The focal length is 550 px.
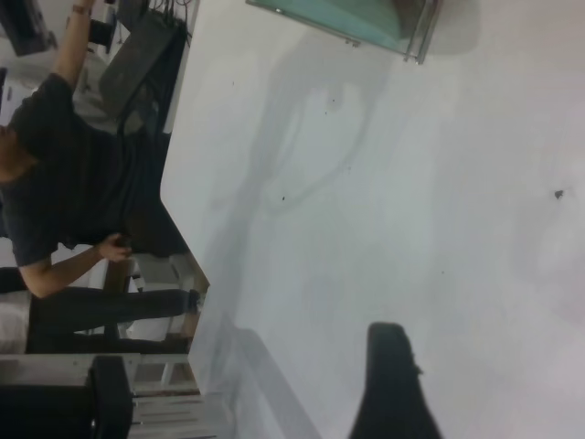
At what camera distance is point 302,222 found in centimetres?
49.6

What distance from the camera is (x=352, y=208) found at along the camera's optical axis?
42.8cm

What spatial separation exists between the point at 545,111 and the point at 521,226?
5.9cm

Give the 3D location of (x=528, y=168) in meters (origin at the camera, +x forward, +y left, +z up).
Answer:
(0.289, -0.124, 0.029)

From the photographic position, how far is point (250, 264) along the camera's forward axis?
22.94 inches

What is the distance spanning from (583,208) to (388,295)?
0.484ft

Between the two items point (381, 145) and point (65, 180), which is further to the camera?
point (65, 180)

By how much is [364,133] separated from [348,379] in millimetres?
184

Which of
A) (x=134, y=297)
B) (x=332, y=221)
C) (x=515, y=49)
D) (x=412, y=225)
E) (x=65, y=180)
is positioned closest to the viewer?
(x=515, y=49)

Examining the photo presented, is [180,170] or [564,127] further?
[180,170]

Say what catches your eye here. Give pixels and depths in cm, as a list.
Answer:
- person [74,192]: 149.5 cm

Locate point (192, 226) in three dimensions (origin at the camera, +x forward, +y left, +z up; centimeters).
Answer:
(76.6, 13.1, -0.3)

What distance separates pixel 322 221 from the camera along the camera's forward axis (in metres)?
0.465

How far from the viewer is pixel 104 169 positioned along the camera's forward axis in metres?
1.543

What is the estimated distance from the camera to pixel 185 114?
2.793 ft

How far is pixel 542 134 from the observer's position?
0.284 metres

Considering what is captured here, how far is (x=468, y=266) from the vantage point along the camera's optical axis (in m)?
0.318

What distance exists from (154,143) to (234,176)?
1.051 m
